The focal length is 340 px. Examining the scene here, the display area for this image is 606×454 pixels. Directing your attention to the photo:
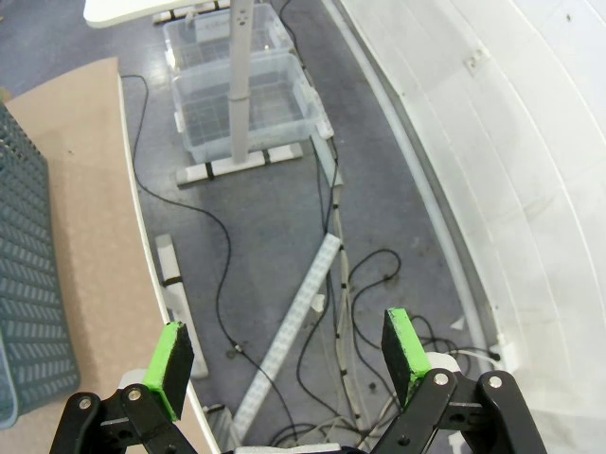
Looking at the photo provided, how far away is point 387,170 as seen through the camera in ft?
4.693

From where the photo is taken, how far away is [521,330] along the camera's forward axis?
3.561 feet

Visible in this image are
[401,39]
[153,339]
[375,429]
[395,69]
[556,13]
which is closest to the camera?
[153,339]

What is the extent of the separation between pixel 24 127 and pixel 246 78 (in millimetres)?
596

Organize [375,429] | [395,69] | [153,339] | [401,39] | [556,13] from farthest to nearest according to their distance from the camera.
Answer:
1. [395,69]
2. [401,39]
3. [375,429]
4. [556,13]
5. [153,339]

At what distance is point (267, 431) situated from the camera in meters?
1.089

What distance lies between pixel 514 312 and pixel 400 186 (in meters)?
0.702

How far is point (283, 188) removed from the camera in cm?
133.5

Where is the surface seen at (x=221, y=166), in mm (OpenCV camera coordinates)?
(-316, -268, 1291)

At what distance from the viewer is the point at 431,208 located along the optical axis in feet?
4.588

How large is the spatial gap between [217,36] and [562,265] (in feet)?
5.639

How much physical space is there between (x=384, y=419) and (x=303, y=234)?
0.777 metres

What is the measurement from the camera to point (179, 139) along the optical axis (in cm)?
132.8

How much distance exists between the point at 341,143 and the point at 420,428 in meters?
1.440

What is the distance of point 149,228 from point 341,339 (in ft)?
2.716

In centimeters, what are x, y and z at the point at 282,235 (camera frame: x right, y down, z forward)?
(-7.5, -0.4, 128.5)

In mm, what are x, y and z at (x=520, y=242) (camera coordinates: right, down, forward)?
(748, 22, 1022)

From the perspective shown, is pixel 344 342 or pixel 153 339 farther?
pixel 344 342

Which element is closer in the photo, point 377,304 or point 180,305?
point 180,305

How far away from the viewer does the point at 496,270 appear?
1.173 meters

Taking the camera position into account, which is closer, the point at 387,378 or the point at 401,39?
the point at 387,378

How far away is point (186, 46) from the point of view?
54.61 inches

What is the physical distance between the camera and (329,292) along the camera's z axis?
125.3 centimetres
